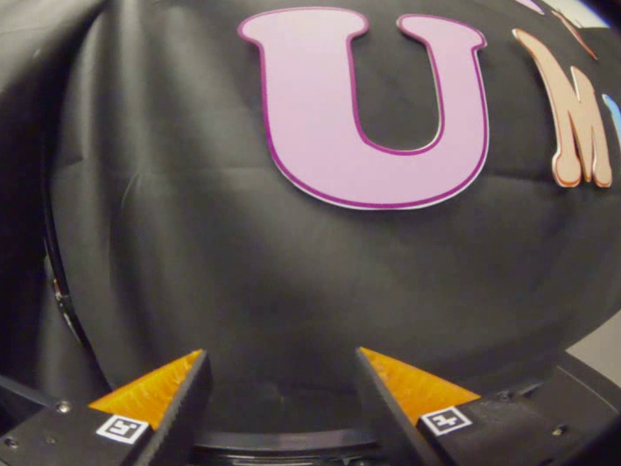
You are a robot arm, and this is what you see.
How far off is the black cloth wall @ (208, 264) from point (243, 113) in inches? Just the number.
8.2
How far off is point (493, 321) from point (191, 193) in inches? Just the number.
18.8
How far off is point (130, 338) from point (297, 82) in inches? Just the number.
17.1
